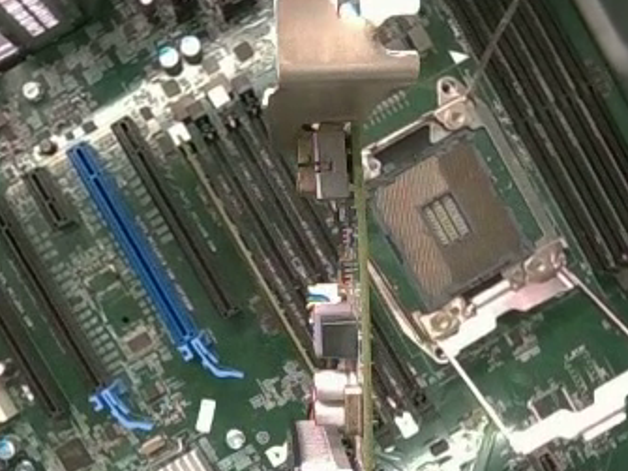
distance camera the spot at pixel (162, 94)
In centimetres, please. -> 30.3 centimetres
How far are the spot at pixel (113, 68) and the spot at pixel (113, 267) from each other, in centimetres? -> 8.1 centimetres
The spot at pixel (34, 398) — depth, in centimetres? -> 29.5 centimetres
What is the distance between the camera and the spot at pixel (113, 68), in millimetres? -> 302 millimetres
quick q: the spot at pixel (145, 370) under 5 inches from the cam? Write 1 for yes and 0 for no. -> 0
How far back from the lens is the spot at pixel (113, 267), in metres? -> 0.299 metres
